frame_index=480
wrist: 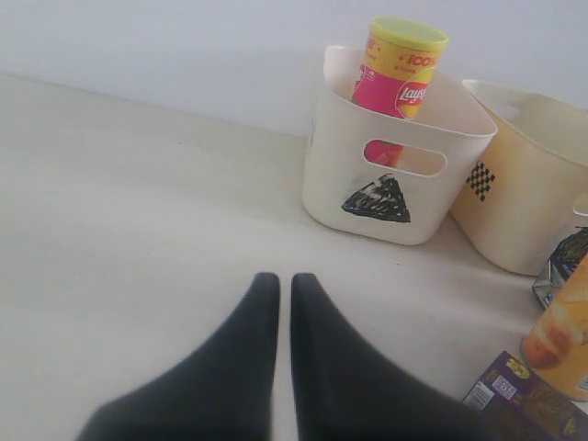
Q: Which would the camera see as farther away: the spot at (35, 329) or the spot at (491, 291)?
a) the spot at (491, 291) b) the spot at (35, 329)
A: a
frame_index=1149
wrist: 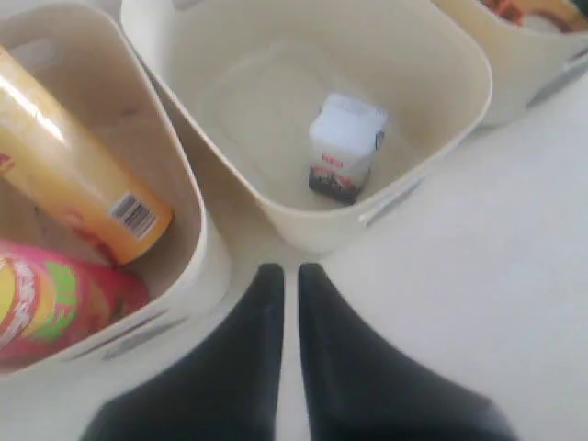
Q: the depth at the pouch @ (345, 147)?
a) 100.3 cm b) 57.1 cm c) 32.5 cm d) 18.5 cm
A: c
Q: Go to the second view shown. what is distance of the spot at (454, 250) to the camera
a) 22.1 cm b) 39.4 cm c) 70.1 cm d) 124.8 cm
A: b
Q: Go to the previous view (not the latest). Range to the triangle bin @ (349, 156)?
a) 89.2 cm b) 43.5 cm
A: b
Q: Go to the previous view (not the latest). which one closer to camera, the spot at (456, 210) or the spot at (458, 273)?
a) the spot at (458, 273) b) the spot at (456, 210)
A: a
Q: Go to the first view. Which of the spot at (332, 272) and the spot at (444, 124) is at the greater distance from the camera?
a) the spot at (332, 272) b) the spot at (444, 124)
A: b
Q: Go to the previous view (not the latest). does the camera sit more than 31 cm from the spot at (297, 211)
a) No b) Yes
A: b
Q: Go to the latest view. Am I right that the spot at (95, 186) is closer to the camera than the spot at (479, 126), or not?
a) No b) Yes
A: b
